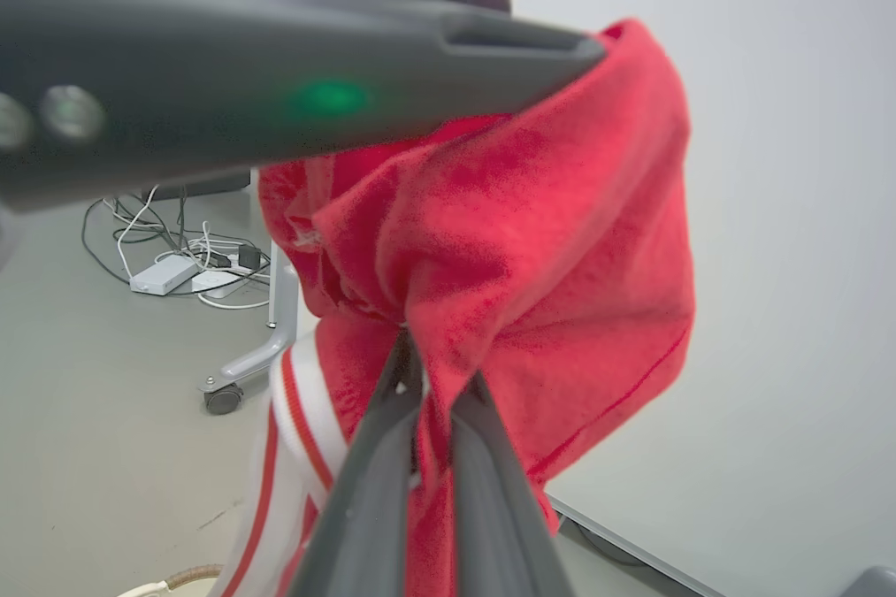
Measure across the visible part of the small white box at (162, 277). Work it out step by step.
Physical size ≈ 17.4 cm
Edges: (139, 291), (193, 260)
Apparent size = √((193 − 139)² + (291 − 260)²) = 62 px
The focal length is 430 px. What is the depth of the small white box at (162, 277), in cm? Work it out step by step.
Distance = focal length × physical size / apparent size = 430 × 17.4 / 62 = 120.7 cm
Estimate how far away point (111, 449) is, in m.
0.690
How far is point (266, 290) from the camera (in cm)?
124.1
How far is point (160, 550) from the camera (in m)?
0.571
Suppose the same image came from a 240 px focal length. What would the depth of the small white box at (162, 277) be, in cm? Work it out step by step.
Distance = focal length × physical size / apparent size = 240 × 17.4 / 62 = 67.4 cm
